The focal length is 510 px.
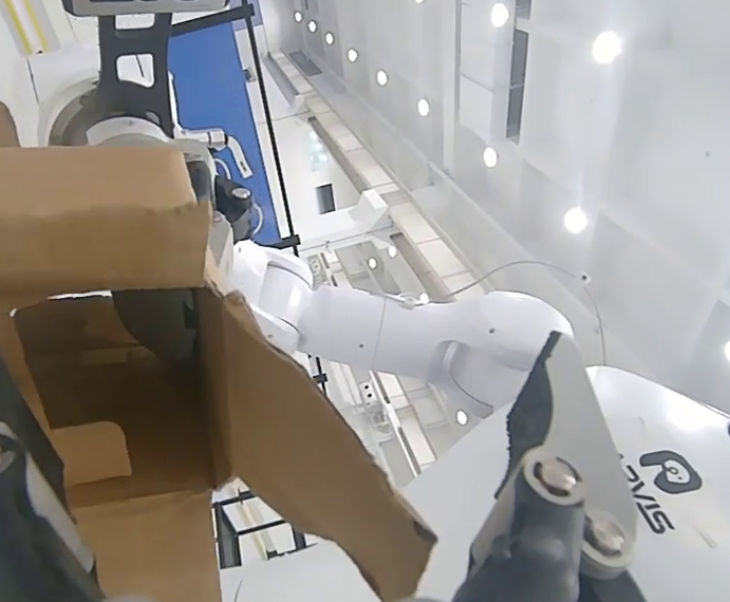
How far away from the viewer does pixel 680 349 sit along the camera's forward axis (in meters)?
4.483

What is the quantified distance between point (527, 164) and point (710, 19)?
190.3 cm

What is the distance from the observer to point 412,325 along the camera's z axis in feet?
1.904

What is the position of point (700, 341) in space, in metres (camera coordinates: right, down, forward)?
(2.613, 0.319, 4.310)

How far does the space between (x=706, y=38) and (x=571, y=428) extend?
446.6 centimetres

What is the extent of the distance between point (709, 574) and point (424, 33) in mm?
6495

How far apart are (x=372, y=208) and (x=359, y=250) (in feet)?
1.912

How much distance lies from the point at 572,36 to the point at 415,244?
2.728m

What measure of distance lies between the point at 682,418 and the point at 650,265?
4.596 meters

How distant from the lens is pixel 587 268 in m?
5.036

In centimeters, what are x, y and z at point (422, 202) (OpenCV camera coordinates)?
(71.6, -126.3, 670.5)

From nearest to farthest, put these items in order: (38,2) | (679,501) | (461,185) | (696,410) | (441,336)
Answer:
(679,501)
(696,410)
(441,336)
(38,2)
(461,185)

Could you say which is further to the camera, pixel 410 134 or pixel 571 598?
pixel 410 134

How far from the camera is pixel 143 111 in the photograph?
0.254 metres

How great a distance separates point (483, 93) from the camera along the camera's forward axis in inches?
216.53

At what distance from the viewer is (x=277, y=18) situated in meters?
7.067

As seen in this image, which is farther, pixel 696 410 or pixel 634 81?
pixel 634 81

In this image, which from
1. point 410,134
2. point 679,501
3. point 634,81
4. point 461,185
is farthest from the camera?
point 410,134

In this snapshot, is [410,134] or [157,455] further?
[410,134]

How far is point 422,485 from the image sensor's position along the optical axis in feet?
1.481

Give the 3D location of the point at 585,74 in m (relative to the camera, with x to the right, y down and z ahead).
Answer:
(1.790, -1.848, 4.410)

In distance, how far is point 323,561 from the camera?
1.399 feet

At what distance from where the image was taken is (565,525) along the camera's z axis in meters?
0.078
